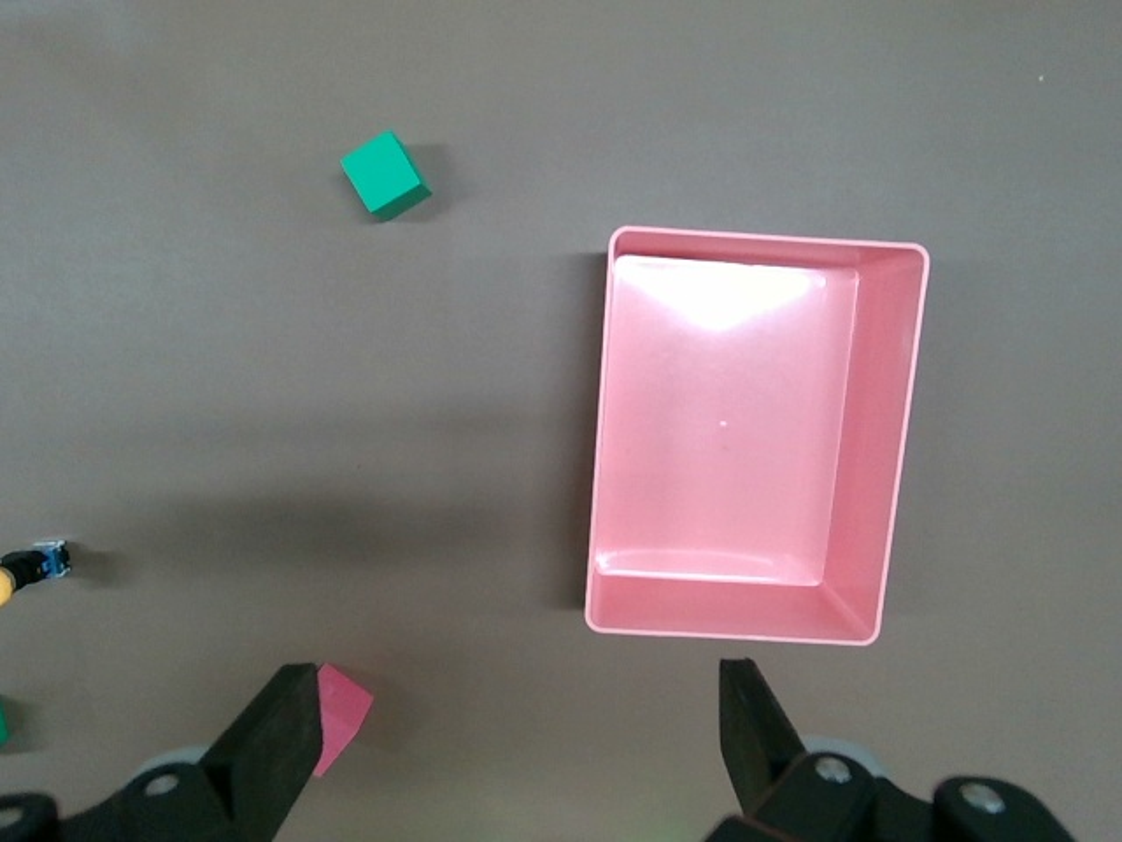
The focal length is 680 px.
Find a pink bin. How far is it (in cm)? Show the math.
Position in the image: (894, 441)
Endpoints: (597, 428), (903, 448)
Apparent size = sqrt((903 - 597)^2 + (448 - 428)^2) = 307 px
True size: about 25.6 cm
Depth = focal length * true size / apparent size = 680 * 25.6 / 307 = 56.7 cm
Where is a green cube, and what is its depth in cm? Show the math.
Position in the image: (383, 178)
Endpoints: (365, 144), (405, 212)
Apparent size = sqrt((405 - 365)^2 + (212 - 144)^2) = 79 px
True size: about 6.1 cm
Depth = focal length * true size / apparent size = 680 * 6.1 / 79 = 52.5 cm
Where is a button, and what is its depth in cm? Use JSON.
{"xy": [14, 572], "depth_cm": 58.5}
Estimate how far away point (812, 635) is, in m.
0.561
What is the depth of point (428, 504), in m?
0.641
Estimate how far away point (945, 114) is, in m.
0.578
